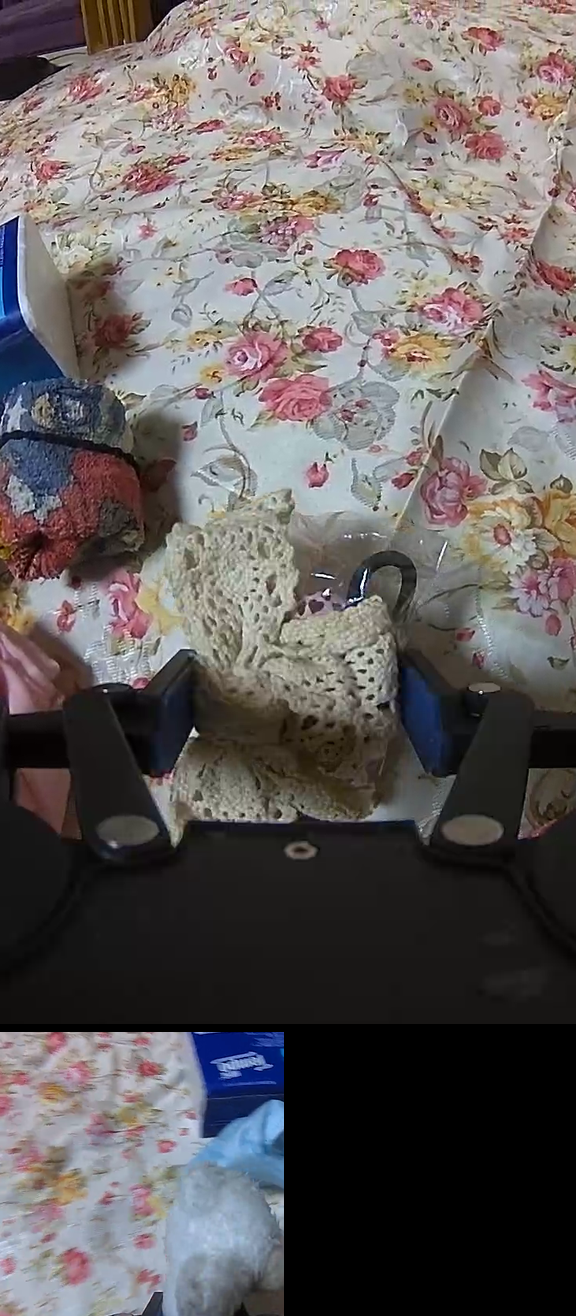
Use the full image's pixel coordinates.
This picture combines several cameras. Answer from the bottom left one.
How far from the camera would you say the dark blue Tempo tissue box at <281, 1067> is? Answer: Around 0.242 m.
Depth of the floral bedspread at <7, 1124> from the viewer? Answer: Around 0.287 m.
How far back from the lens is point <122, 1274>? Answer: Around 0.229 m.
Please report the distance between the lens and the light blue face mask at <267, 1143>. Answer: Around 0.214 m.
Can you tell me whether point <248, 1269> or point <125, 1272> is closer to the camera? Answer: Point <248, 1269>.
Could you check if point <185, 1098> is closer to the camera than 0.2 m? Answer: No.
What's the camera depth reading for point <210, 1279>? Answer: Around 0.101 m.
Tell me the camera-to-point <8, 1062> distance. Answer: Around 0.313 m.
